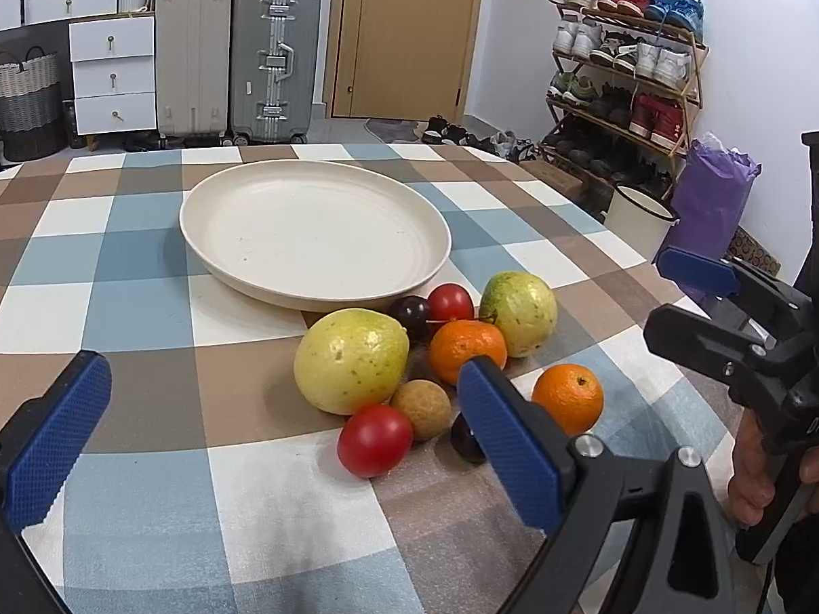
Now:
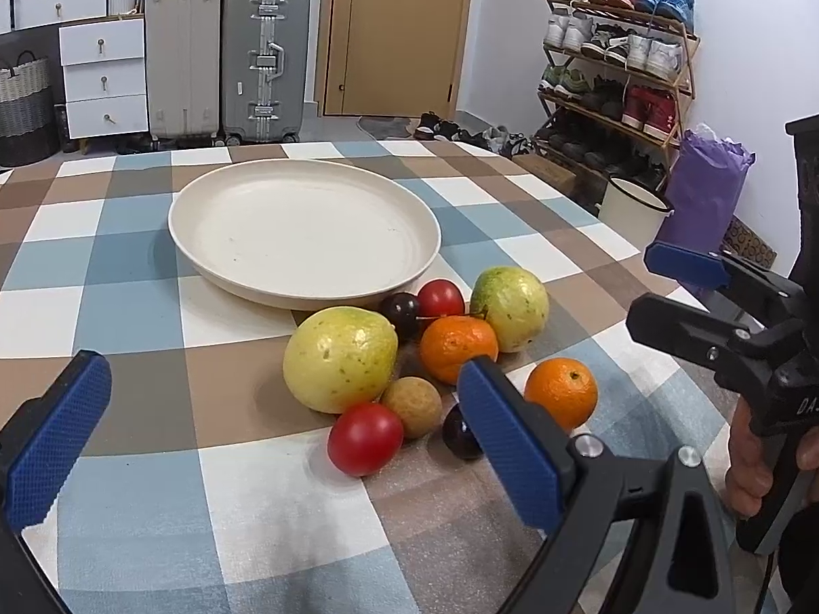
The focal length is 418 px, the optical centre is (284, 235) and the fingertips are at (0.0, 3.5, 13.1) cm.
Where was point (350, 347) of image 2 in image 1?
[362, 348]
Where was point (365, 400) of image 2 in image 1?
[375, 401]
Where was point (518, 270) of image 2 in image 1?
[528, 276]
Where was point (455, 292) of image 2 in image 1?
[464, 296]
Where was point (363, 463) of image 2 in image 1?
[373, 464]
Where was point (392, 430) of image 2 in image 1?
[402, 432]
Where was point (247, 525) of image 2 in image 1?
[254, 525]
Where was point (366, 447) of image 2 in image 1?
[376, 449]
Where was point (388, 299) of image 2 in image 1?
[398, 302]
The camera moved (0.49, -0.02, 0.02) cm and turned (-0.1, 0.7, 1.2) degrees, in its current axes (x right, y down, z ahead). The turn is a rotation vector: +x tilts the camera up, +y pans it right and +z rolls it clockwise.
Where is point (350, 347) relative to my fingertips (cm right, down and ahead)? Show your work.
In image 1: (362, 348)
Lens distortion: small
Without the rotation = (362, 348) rotated by (0.1, -0.7, -1.2) degrees = (359, 345)
Shift in x = 359 - 350 = 9 px, too small to triangulate
Estimated depth: about 21.0 cm
Right of the camera: about 3.4 cm
Down from the camera: about 5.8 cm
From the fingertips = (right, down, depth) - fingertips = (3.4, 5.8, 21.0) - (0.0, 3.5, 13.1) = (3.4, 2.3, 7.9) cm
Is that point where the fingertips would close? no
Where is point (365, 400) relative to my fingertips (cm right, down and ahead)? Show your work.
In image 1: (375, 401)
Lens distortion: small
Without the rotation = (375, 401) rotated by (0.1, -0.7, -1.2) degrees = (373, 398)
Shift in x = 373 - 365 = 8 px, too small to triangulate
Estimated depth: about 20.8 cm
Right of the camera: about 4.3 cm
Down from the camera: about 8.8 cm
From the fingertips = (right, down, depth) - fingertips = (4.3, 8.8, 20.8) - (0.0, 3.5, 13.1) = (4.3, 5.3, 7.7) cm
Is that point where the fingertips would close? no
